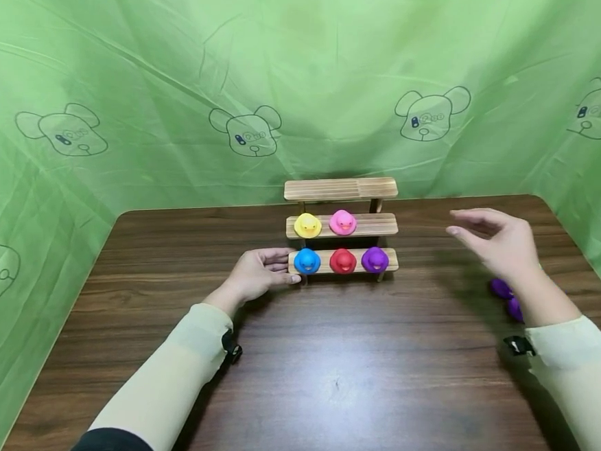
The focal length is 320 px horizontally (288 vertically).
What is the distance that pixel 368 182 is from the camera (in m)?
0.572

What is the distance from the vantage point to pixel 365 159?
631 mm

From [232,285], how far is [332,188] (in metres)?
0.248

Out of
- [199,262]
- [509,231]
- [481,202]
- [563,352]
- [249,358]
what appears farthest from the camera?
[481,202]

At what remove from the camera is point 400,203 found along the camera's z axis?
31.22 inches

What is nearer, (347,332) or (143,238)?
(347,332)

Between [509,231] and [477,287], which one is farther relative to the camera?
[477,287]

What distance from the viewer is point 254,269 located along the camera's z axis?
53.2cm

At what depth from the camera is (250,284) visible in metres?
0.508

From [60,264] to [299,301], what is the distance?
43.4 centimetres

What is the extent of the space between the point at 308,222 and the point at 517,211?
529 millimetres

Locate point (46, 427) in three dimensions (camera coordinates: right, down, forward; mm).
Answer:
(-386, 340, 495)

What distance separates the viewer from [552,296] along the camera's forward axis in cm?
39.2

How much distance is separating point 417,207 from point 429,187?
0.072 meters

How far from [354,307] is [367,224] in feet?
0.553

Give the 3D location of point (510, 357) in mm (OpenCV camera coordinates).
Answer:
(331, 230, 490)

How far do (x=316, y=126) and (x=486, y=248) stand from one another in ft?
1.114

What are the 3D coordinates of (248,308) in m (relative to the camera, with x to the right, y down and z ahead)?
(-0.095, 0.170, 0.589)

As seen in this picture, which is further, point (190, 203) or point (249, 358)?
point (190, 203)

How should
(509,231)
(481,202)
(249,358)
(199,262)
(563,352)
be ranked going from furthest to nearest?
(481,202) → (199,262) → (249,358) → (509,231) → (563,352)

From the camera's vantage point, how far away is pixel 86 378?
535mm

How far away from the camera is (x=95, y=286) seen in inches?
25.51

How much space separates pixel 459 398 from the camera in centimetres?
46.7
